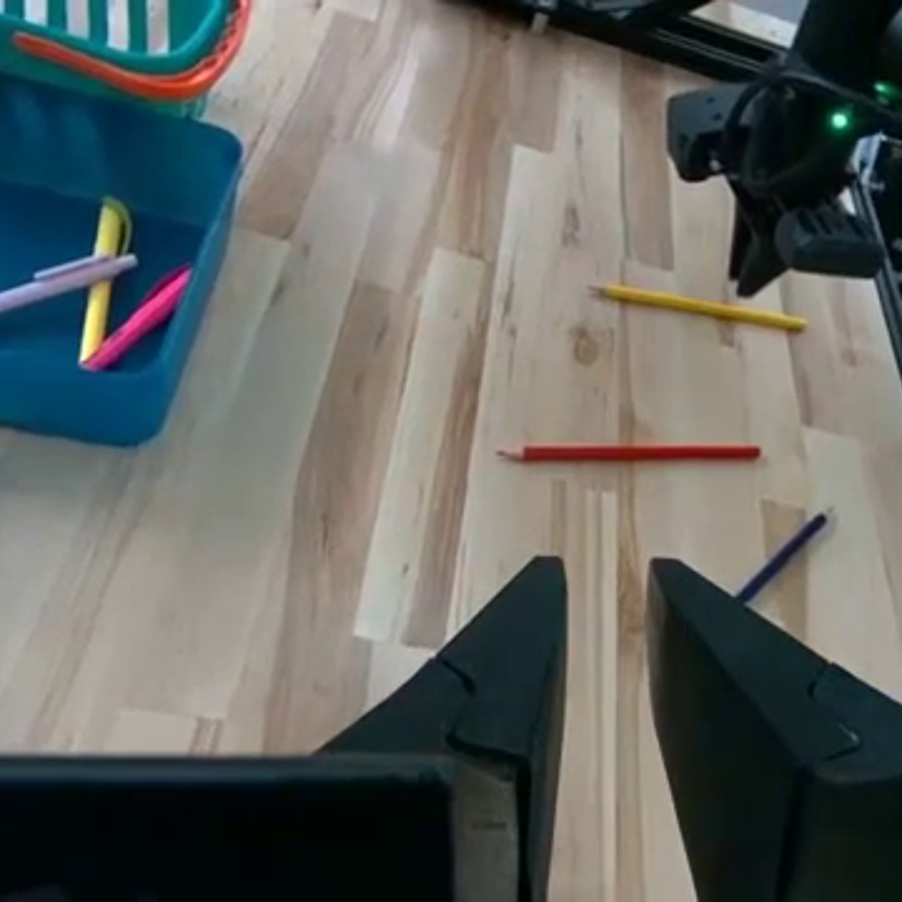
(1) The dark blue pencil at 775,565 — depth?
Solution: 47.9 centimetres
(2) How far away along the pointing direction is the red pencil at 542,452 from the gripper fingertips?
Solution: 35.0 centimetres
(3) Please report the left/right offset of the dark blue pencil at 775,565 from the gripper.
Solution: right 12.5 centimetres
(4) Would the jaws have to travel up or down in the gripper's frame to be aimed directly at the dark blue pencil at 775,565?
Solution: down
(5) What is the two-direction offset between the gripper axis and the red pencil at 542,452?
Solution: left 1.2 centimetres, down 10.4 centimetres
